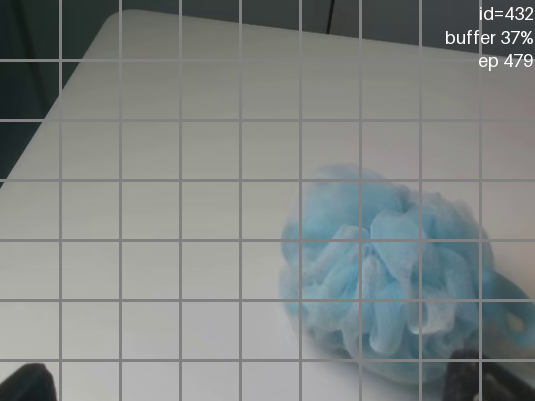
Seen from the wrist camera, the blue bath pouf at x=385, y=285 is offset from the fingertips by 0.09 meters right.
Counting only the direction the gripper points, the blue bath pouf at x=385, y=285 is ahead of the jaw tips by 0.15 meters.
